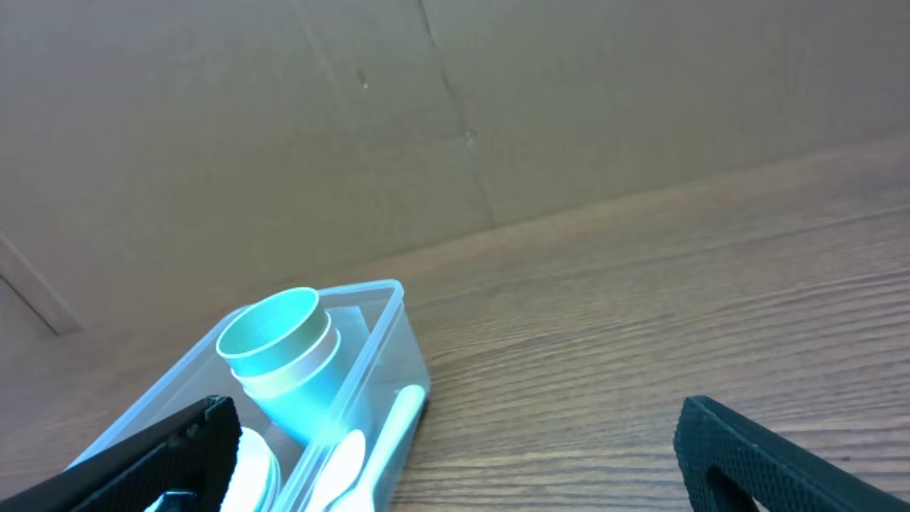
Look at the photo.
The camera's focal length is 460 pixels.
### What side-to-side motion aligns the claw with the container at x=364, y=306? Use a full sentence.
The side offset from the fingertips to the container at x=364, y=306 works out to 7.2 cm left.

### Tell me the along-axis distance from the gripper's tips to the container at x=364, y=306. Use a full sentence.
Along the tool axis, the container at x=364, y=306 sits beyond the tool tip by 25.3 cm.

